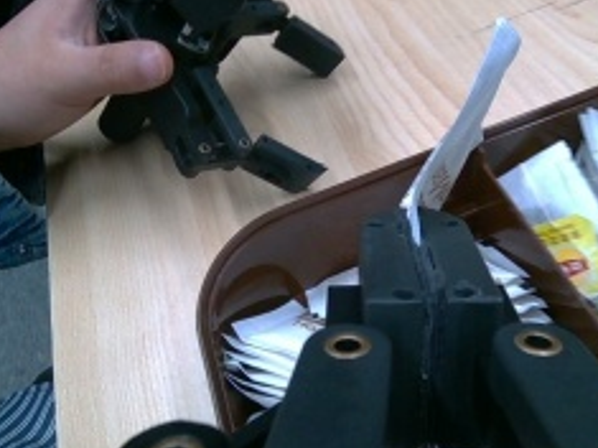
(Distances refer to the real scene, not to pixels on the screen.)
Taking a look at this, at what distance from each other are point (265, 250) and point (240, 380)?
0.174ft

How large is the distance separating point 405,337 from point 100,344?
0.230m

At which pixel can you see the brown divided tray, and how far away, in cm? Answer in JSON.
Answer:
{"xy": [271, 243], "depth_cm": 22.5}

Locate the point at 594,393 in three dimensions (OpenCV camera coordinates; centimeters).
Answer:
(3.3, 1.9, 5.9)

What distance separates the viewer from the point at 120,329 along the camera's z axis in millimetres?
280

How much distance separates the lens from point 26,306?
1173mm

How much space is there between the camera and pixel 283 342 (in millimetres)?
214

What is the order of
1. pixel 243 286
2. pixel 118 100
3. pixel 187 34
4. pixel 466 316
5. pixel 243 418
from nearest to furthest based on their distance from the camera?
pixel 466 316 < pixel 243 418 < pixel 243 286 < pixel 187 34 < pixel 118 100

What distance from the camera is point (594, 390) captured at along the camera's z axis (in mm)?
59

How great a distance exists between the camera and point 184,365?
26.1cm

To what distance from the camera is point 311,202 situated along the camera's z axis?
0.720 ft

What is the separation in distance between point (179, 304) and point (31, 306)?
3.328ft

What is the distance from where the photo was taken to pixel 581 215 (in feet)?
0.687

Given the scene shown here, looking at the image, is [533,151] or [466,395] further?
[533,151]

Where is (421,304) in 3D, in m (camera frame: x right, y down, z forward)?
(0.018, 0.012, 0.081)

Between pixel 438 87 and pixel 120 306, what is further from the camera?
pixel 438 87

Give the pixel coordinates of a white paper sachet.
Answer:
(469,120)

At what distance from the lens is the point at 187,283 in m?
0.287

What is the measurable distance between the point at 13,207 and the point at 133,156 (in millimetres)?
71
